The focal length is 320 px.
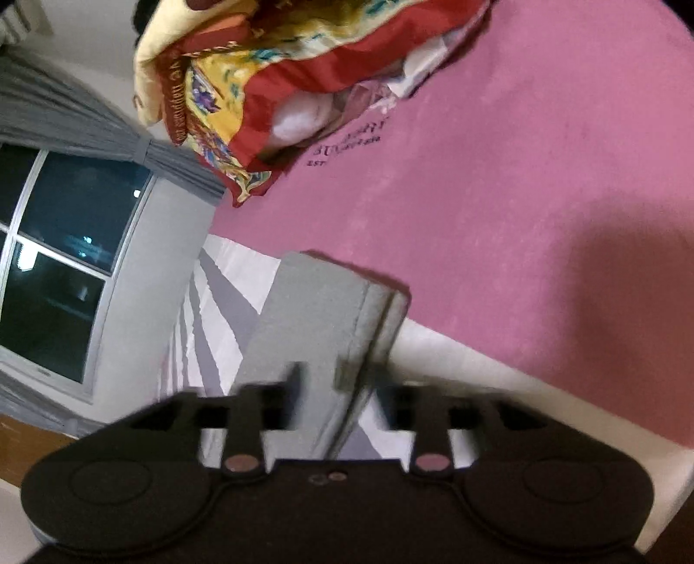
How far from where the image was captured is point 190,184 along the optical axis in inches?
72.68

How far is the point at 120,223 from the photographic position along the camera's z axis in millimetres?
1753

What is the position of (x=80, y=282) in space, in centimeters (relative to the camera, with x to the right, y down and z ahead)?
(-176.6, -10.3, 167.1)

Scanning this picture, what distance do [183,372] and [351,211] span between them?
59.5cm

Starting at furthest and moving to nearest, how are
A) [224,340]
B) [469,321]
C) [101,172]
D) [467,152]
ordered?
[101,172], [224,340], [467,152], [469,321]

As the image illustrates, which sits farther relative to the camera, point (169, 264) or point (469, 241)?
point (169, 264)

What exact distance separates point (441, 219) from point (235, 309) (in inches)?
13.42

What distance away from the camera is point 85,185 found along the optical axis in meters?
1.57

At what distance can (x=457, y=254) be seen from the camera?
154mm

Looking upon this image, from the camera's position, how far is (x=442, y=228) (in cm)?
16.8

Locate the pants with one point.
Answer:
(316, 303)

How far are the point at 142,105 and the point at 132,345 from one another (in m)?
1.83

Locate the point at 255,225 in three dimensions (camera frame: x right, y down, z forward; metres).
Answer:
(-0.143, -0.121, 0.524)

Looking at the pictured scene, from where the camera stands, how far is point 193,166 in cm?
182.8

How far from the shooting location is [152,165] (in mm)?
1701

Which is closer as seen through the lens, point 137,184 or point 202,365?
point 202,365

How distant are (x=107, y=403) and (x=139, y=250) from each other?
3.707ft

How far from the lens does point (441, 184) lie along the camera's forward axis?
0.18 m
